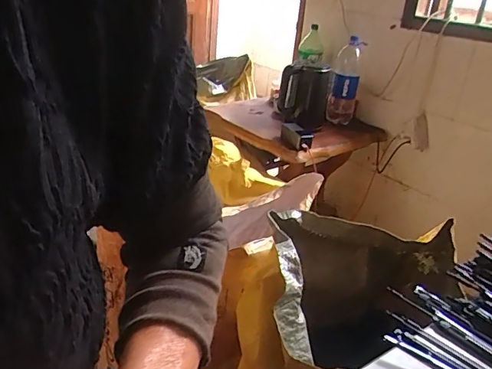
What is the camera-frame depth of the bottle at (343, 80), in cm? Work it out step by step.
Edge pixels: (353, 35), (337, 124)
Real span across the line of sight ≈ 32.5 cm
Span in the image = sqrt((353 - 337)^2 + (124 - 35)^2) = 90 px
Focal length ≈ 440 px
Distance = focal length * real span / span in the image = 440 * 32.5 / 90 = 158.9 cm
